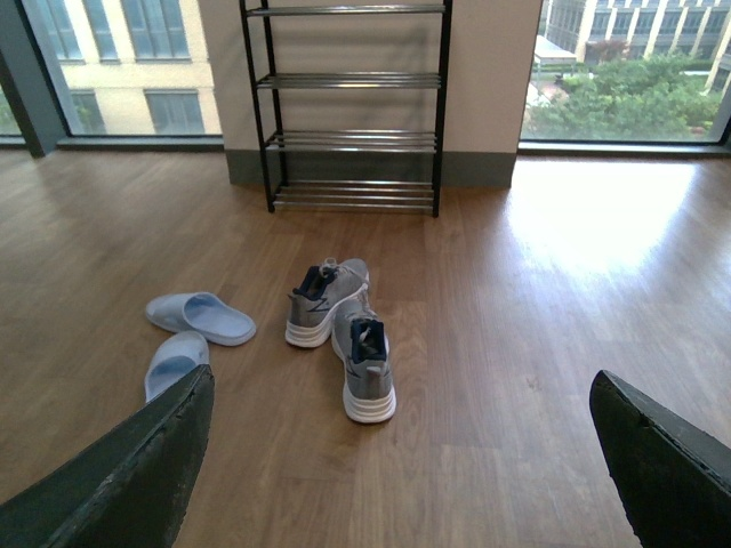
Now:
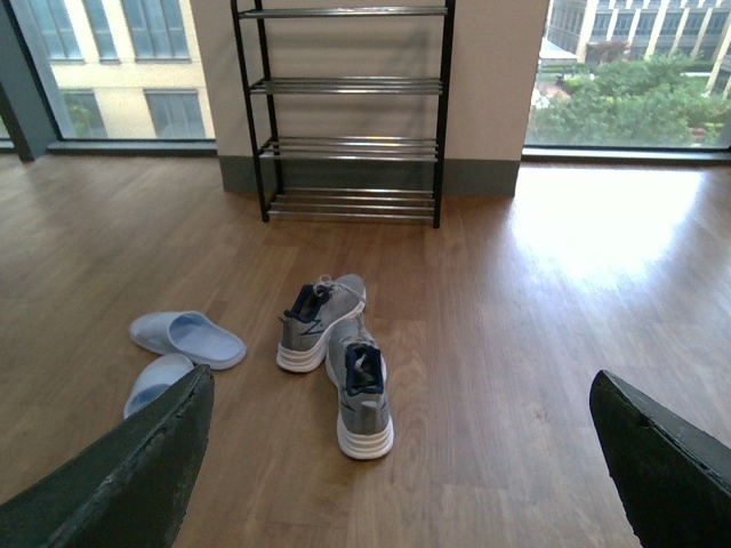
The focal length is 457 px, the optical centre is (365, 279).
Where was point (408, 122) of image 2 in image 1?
[408, 116]
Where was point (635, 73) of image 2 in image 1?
[634, 72]
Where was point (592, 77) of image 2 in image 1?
[591, 76]
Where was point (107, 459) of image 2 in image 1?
on the gripper
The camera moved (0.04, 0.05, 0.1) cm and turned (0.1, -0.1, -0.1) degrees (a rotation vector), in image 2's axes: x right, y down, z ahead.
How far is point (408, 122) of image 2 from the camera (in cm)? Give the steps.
In image 1: (408, 116)
Lens distortion: small
With the camera's turn undone = (408, 116) rotated by (-0.1, 0.1, 0.1) degrees = (409, 117)
Parallax in y = 117 - 122 = -5 px, too small to triangulate
Estimated depth ≈ 138.3 cm
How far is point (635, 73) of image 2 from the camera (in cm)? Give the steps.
In image 1: (634, 72)
Lens distortion: small
With the camera's turn undone = (634, 72) rotated by (-0.1, 0.1, 0.1) degrees = (635, 73)
Parallax in x = 635 - 635 = 0 px, too small to triangulate
Estimated depth ≈ 173.2 cm
